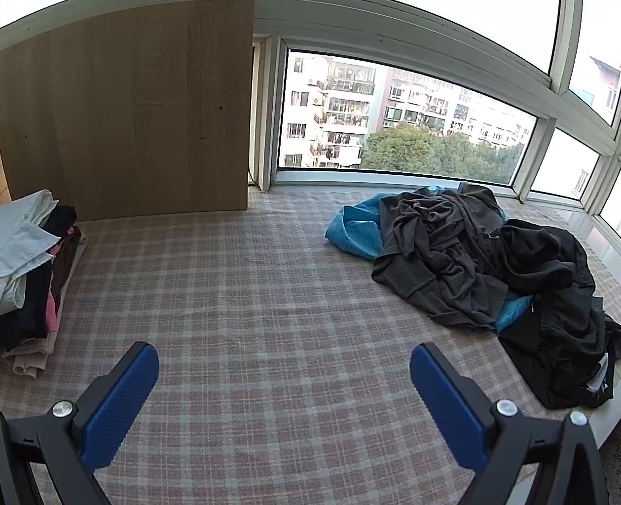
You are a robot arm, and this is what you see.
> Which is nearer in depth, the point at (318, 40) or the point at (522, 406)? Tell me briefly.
Going with the point at (522, 406).
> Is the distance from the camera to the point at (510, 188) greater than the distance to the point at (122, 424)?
Yes.
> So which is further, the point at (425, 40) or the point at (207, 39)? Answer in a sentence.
The more distant is the point at (425, 40).
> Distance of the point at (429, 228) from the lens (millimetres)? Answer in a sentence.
It's about 530 millimetres away.
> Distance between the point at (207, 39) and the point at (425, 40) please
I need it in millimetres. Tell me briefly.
About 432 millimetres.
